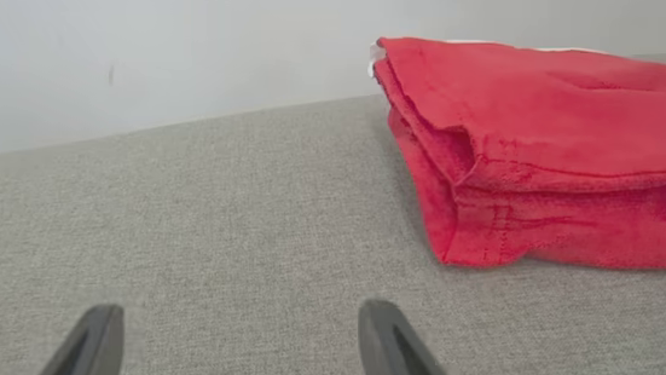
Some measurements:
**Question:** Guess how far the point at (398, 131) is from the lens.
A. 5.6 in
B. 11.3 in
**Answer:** B. 11.3 in

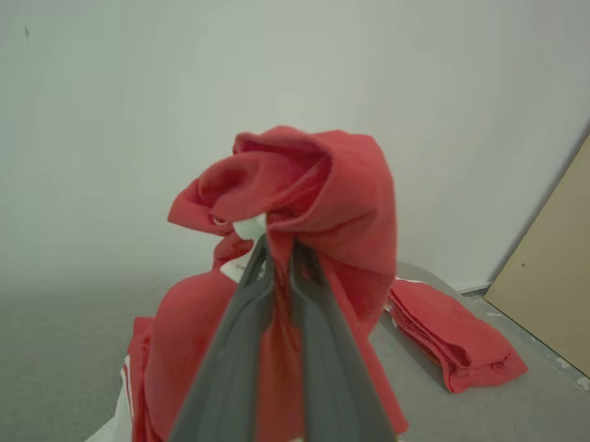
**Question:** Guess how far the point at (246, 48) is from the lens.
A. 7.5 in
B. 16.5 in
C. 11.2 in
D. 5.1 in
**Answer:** B. 16.5 in

